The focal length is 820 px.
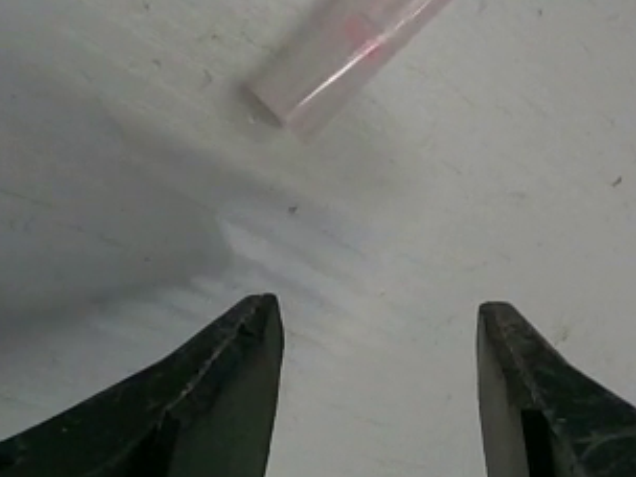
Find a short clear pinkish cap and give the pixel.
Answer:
(352, 32)

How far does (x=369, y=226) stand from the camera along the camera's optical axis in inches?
6.79

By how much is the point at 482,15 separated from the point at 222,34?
5.4cm

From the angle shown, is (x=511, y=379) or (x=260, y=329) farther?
(x=260, y=329)

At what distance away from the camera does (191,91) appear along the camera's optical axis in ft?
0.470

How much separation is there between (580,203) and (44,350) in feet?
0.409

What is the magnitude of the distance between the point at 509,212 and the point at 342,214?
0.044 meters

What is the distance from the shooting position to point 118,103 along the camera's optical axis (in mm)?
139

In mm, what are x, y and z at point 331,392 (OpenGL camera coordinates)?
(3, -35, -189)

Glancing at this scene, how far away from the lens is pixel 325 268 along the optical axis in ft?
0.565

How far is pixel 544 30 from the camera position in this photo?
0.555 ft

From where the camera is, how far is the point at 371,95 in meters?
0.159

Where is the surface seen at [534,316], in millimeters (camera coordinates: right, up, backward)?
(56, -20, -208)

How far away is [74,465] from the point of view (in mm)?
76

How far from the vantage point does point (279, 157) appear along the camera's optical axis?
15.6 centimetres

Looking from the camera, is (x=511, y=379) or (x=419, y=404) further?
(x=419, y=404)

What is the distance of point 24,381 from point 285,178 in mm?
60

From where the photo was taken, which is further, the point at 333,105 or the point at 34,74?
the point at 333,105
